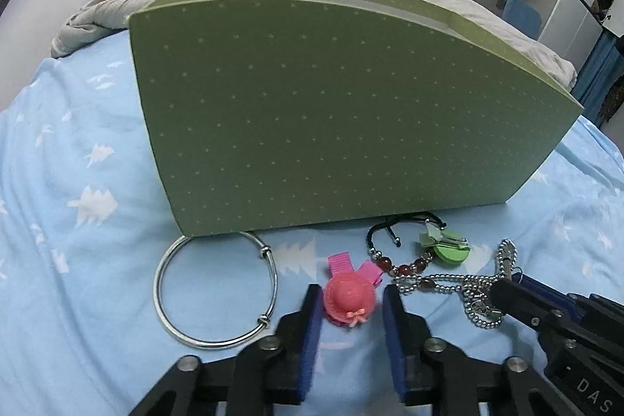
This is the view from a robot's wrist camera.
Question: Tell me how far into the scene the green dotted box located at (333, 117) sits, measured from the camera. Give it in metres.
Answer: approximately 0.093 m

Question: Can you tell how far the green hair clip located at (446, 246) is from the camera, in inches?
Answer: approximately 6.1 in

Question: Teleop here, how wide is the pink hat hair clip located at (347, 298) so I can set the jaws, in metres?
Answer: approximately 0.024 m

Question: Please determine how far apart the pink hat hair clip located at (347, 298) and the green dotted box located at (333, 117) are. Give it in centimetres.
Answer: approximately 7.5 cm

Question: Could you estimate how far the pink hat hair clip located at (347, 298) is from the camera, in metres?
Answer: approximately 0.117 m

